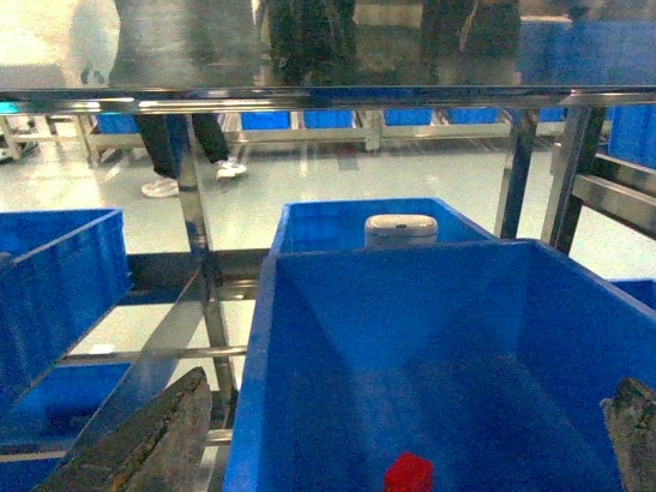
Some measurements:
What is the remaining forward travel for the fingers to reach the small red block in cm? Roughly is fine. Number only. 20
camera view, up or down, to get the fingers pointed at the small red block down
